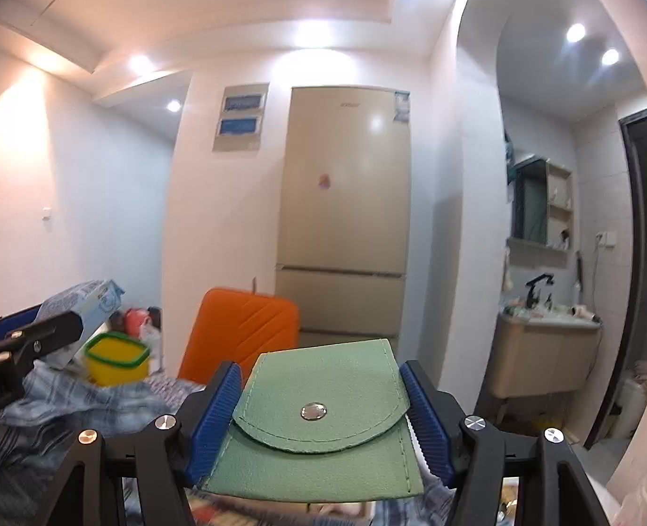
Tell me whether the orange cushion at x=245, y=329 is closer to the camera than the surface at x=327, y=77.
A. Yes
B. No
A
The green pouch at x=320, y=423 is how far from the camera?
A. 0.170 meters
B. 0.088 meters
B
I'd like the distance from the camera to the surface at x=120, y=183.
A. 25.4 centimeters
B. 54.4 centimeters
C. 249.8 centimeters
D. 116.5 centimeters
C
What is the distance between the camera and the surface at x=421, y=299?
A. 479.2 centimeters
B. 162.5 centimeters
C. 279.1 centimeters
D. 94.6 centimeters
B
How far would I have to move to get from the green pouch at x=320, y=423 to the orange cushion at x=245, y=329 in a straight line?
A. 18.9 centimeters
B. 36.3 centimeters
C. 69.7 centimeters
C
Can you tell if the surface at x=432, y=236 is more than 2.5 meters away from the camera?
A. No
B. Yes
A
